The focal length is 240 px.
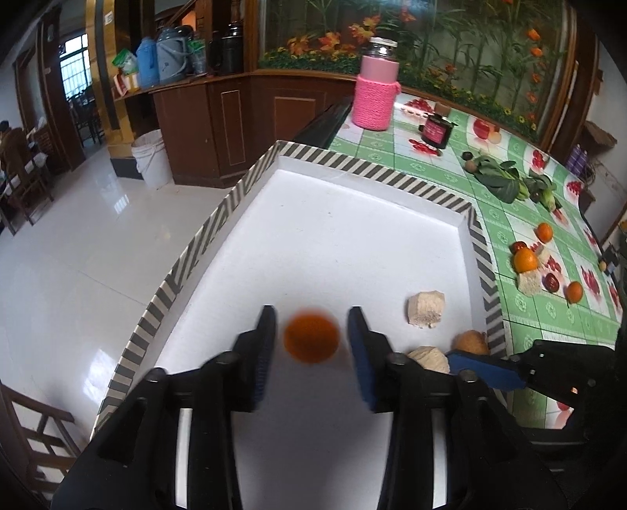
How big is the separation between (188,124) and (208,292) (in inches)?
54.69

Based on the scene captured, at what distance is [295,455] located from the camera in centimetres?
10.3

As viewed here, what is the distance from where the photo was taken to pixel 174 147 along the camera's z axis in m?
1.248

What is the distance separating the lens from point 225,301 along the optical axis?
155 mm

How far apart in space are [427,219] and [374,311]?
0.136 m

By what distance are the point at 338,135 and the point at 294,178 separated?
0.579 feet

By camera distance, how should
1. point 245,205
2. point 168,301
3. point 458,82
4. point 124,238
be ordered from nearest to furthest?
point 168,301
point 245,205
point 458,82
point 124,238

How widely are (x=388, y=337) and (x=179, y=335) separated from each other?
5.53 inches

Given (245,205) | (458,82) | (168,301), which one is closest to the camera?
(168,301)

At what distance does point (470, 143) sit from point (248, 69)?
1.158m

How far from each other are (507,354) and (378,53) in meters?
0.455

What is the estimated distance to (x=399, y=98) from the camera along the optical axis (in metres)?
0.476

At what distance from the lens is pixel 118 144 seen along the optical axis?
131.9cm

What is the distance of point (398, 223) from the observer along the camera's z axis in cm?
23.0

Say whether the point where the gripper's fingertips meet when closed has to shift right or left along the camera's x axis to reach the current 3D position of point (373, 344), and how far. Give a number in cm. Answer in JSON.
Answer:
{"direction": "right", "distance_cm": 2.5}

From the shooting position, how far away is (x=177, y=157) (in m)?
1.308

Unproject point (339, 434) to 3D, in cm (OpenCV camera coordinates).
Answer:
(1.7, 10.3, 11.3)

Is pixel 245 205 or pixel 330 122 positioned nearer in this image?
pixel 245 205

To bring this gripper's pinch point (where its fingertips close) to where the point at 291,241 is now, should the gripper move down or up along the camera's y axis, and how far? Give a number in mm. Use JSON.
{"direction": "up", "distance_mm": 47}

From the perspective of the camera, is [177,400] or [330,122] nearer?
[177,400]

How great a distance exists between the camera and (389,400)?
69mm

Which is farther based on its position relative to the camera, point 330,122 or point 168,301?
point 330,122

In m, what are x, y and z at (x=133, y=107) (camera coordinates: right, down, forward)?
(-1.279, -1.072, 1.134)

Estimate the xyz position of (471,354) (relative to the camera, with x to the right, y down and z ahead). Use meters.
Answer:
(0.099, 0.060, 0.116)

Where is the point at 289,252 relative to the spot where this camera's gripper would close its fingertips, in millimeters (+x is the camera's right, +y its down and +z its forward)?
(-17, -38, 59)

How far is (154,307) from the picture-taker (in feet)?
0.361

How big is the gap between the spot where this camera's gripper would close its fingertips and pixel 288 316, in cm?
3.0
